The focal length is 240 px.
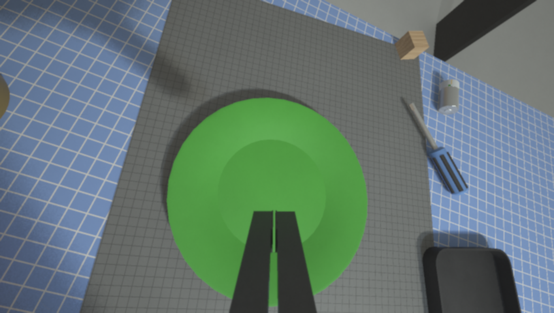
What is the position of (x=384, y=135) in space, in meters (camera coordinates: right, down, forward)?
(0.154, -0.031, 0.343)

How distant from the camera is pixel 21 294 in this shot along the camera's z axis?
200 millimetres

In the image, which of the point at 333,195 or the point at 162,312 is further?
the point at 333,195

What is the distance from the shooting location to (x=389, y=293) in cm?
28.5

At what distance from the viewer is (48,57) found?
251mm

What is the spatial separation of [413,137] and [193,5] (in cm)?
35.9

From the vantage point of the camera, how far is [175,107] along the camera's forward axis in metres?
0.273

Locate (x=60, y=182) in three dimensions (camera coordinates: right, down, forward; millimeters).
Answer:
(-206, 25, 227)

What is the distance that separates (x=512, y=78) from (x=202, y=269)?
2770 millimetres

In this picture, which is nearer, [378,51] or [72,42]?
[72,42]

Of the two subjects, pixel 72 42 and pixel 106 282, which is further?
pixel 72 42

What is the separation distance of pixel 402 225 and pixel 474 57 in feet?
7.552

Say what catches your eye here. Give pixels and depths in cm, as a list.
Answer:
- screwdriver [442,160]: 33.5 cm
- cube [411,44]: 36.7 cm
- tray [469,280]: 31.6 cm
- plate [266,177]: 27.7 cm
- battery [449,97]: 36.9 cm

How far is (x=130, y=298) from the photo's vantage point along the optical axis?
21.8 cm

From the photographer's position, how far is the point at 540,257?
0.366 m

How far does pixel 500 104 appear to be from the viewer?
43.4 cm

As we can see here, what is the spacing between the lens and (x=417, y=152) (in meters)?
0.351

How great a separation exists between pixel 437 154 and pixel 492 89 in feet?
0.755
